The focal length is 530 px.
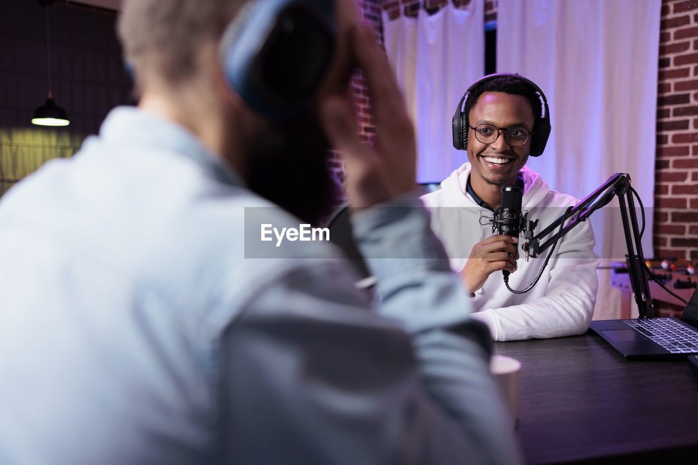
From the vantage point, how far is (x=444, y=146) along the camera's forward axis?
424cm

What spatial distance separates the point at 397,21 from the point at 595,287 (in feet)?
12.1

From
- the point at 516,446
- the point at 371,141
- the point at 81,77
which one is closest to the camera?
the point at 516,446

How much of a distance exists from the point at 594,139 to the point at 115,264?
361 cm

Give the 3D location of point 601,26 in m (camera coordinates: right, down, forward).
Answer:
(1.62, -1.32, 3.39)

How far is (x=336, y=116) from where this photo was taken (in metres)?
0.50

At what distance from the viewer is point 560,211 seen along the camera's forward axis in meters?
1.85

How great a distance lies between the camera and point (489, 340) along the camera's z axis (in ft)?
1.69

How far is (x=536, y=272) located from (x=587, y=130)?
6.90ft

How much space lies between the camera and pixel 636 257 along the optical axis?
1.24m

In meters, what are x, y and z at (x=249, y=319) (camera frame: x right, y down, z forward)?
(-0.07, 0.06, 0.36)

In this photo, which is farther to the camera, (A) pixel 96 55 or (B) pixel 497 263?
(A) pixel 96 55

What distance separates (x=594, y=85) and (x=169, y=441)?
12.2 ft

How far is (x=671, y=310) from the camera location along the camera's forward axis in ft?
10.0

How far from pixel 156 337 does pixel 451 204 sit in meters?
1.68

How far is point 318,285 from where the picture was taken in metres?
0.38

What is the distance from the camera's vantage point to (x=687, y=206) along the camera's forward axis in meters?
3.13

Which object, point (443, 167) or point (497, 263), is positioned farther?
point (443, 167)

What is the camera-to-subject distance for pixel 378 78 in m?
0.56

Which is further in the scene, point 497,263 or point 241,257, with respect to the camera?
point 497,263

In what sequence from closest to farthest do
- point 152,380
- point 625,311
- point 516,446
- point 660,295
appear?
point 152,380 < point 516,446 < point 660,295 < point 625,311

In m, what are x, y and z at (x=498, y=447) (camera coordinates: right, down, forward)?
(0.13, 0.18, 0.45)
